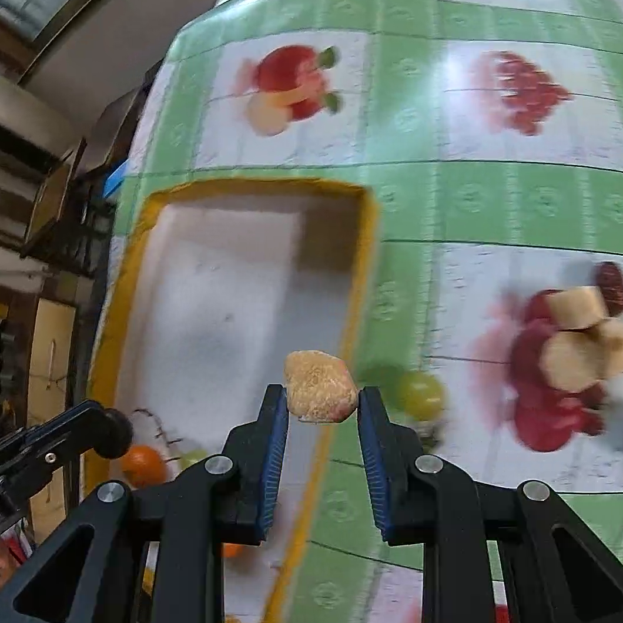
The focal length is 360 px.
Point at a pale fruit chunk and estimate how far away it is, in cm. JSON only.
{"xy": [318, 382], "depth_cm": 11.7}
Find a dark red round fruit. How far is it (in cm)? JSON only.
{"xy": [609, 277], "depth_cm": 14.6}
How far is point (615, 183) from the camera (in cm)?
16.3
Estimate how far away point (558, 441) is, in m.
0.152
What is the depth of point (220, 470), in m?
0.076
